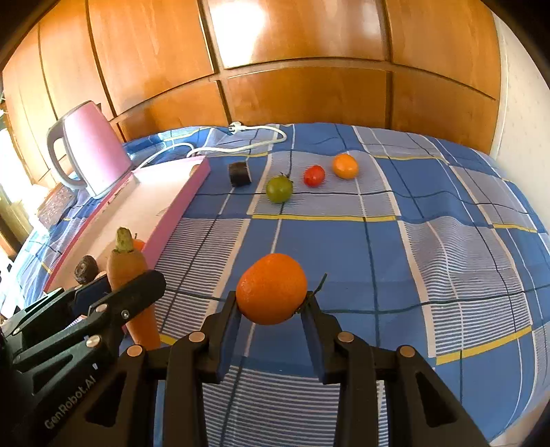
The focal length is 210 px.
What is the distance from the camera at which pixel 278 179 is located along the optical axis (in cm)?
23.9

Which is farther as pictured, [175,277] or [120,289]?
[175,277]

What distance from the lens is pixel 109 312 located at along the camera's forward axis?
0.074 metres

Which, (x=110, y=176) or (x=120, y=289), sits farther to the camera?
(x=110, y=176)

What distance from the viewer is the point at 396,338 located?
0.120 metres

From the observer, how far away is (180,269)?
0.199 m

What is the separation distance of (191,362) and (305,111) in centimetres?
50.5

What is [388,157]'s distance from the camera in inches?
11.53

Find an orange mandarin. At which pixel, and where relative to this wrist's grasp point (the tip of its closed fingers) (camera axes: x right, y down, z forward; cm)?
(272,289), offset (0.0, -1.4, -3.3)

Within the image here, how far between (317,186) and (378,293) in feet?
0.532

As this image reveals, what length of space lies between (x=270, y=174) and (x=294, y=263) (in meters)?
0.224

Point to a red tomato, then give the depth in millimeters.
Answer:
(314, 175), 254 millimeters

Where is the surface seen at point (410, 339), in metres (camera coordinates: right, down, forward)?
(0.101, 0.072, 0.115)

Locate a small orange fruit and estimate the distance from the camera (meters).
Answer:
(345, 166), 0.254 meters

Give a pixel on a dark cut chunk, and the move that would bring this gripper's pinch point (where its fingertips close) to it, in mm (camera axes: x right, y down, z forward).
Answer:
(240, 174), offset (-41, -125, 145)

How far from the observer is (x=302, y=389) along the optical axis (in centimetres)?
11.1

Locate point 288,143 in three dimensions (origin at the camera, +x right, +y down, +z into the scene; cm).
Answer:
(3.5, -17.5, 35.7)

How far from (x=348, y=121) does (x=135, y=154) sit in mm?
611

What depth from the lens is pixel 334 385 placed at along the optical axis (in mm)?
109

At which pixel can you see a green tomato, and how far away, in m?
(279, 188), 0.237 m

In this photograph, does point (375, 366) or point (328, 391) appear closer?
point (375, 366)

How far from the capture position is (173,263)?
207 mm
